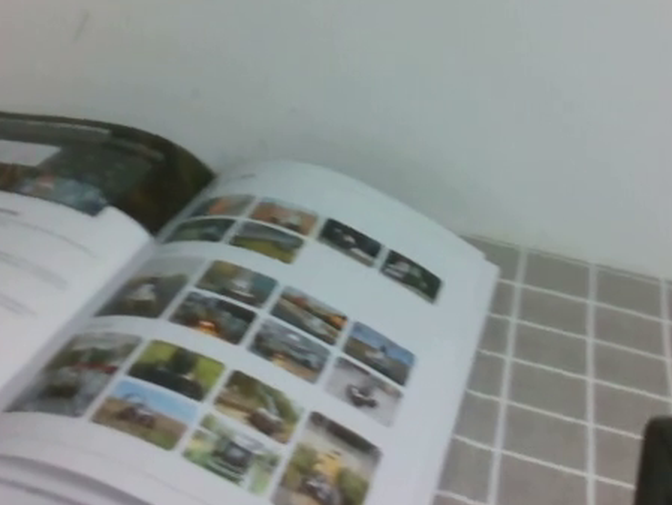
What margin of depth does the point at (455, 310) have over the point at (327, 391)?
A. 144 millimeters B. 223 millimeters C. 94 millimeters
C.
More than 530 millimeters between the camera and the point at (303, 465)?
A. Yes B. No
B.
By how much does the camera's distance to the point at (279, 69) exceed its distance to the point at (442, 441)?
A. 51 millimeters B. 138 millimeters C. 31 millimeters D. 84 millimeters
B.
